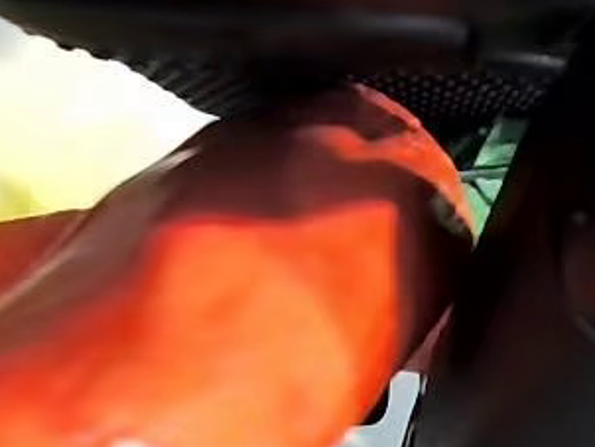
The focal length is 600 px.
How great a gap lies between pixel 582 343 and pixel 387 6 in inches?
1.38

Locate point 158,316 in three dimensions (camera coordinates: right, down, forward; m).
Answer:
(-0.017, 0.012, 0.077)

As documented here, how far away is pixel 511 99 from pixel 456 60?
0.03m

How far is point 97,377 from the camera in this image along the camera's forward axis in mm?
72

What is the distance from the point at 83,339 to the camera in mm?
76

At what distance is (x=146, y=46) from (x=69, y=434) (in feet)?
0.13

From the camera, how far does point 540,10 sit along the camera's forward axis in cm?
4.9

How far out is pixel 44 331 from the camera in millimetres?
78

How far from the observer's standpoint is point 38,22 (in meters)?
0.06

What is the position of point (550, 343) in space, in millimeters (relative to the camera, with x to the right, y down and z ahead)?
(25, 12, 56)

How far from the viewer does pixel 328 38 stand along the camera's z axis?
57 millimetres

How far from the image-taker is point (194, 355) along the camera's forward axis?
0.242ft

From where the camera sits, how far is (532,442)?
2.47 inches

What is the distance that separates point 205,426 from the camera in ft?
0.23

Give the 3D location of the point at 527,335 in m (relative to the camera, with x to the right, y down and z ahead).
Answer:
(0.024, 0.012, 0.059)
